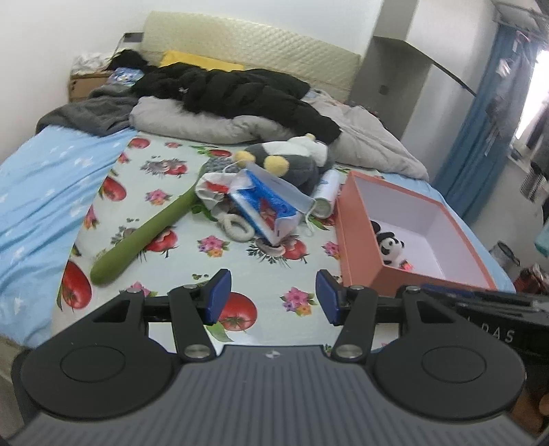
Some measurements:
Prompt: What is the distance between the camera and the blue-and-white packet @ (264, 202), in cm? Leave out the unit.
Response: 50.8

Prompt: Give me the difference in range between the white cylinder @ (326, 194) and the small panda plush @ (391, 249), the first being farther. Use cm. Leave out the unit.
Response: 11.2

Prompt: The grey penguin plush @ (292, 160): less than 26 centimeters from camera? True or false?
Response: False.

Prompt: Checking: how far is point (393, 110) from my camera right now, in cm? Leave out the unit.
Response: 209.6

